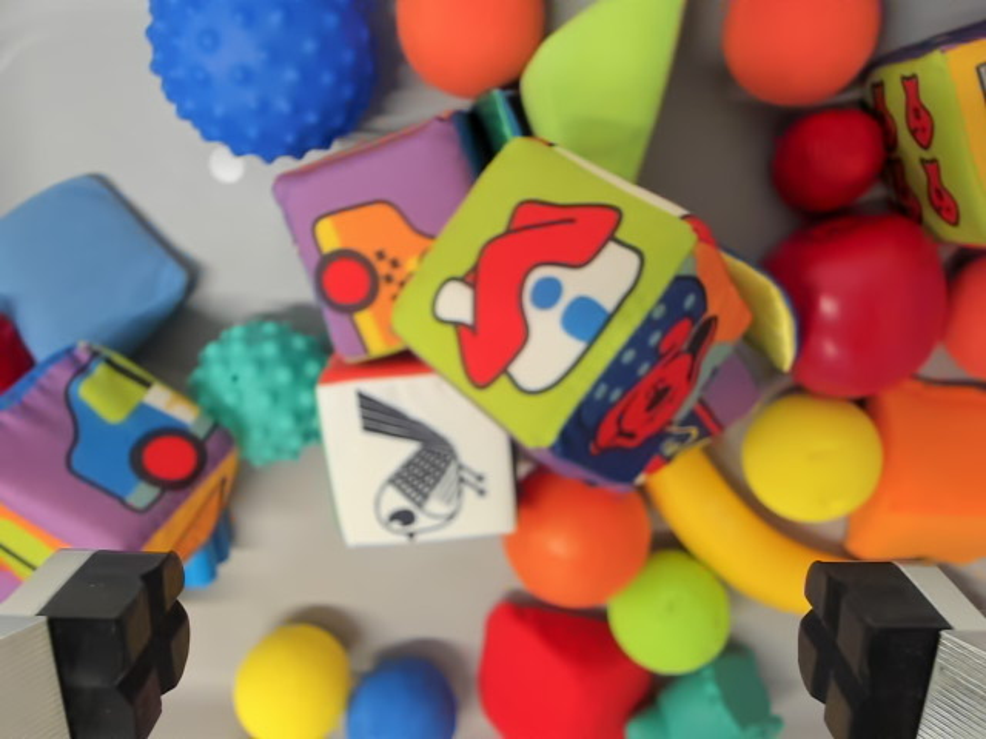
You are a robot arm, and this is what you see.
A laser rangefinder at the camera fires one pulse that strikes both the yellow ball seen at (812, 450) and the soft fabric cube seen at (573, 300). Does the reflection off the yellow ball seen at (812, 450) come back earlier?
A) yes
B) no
B
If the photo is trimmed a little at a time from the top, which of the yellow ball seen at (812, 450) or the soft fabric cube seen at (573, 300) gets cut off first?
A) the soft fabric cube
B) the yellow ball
A
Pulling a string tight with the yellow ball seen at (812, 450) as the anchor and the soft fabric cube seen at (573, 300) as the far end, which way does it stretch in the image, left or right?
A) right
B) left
B
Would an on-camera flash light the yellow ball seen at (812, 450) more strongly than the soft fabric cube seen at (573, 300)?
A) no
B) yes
A
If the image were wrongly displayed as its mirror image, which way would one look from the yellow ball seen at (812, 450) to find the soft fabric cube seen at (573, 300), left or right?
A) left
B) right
B
